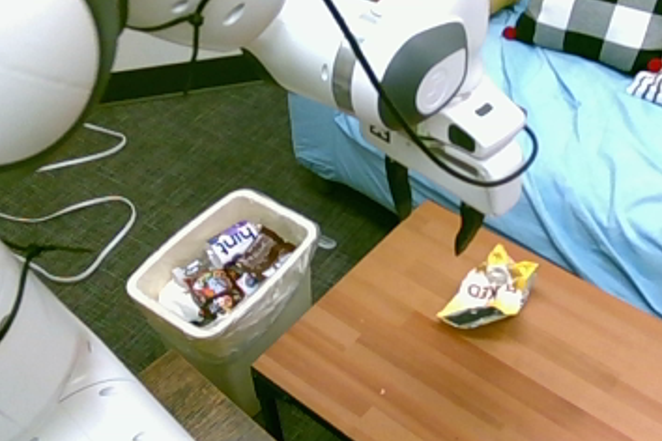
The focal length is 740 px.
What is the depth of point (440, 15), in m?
0.599
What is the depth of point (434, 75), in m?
0.594
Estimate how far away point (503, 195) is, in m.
0.717
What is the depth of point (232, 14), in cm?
39.3
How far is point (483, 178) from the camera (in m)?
0.718
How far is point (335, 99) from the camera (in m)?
0.621
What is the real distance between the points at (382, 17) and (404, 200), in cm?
30.5
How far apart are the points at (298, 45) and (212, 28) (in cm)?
22.3
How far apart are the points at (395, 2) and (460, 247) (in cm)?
31.6
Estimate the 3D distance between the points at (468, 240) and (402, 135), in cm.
14.0
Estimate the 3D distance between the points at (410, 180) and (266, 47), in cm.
28.2
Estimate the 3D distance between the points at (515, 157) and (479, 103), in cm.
6.3
